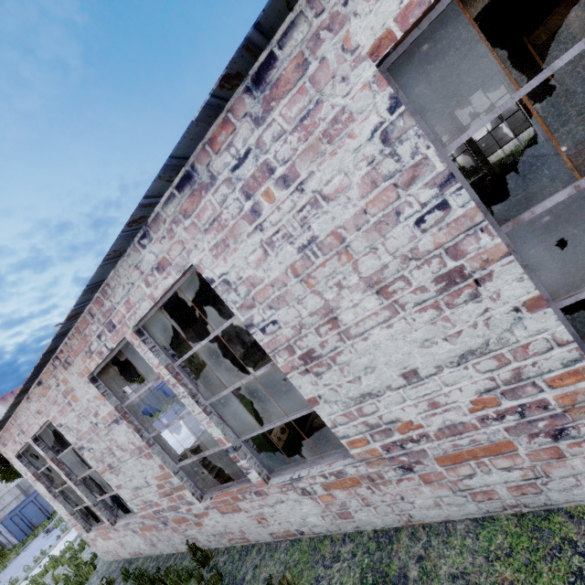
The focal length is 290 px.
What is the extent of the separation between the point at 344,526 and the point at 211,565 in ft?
10.9

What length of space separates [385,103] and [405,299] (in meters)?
1.59

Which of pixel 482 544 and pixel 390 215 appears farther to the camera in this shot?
pixel 482 544

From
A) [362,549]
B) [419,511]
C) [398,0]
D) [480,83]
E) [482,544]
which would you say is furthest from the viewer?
[480,83]

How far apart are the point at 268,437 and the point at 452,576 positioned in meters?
3.04

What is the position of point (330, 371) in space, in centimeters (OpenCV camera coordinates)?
(43, 89, 329)

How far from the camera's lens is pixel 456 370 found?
2760mm

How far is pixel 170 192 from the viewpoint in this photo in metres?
3.16

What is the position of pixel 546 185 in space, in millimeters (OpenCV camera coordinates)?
(8923, -3778, 10289)

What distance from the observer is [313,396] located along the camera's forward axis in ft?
11.5

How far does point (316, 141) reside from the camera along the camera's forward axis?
96.4 inches

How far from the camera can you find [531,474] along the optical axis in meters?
2.88

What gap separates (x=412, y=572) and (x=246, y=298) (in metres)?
3.61

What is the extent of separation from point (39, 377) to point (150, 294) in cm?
425

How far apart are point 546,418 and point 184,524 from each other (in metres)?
6.85

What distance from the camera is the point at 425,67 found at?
4629mm

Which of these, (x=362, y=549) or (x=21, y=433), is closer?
(x=362, y=549)

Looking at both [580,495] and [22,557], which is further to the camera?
[22,557]

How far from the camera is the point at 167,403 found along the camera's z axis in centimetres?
3219

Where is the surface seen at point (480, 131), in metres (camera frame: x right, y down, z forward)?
(12.40, -10.65, 19.31)

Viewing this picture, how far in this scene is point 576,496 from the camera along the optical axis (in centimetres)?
280

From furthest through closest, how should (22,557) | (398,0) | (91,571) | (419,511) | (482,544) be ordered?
(22,557) > (91,571) > (419,511) > (482,544) > (398,0)

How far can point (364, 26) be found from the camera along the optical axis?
2061mm
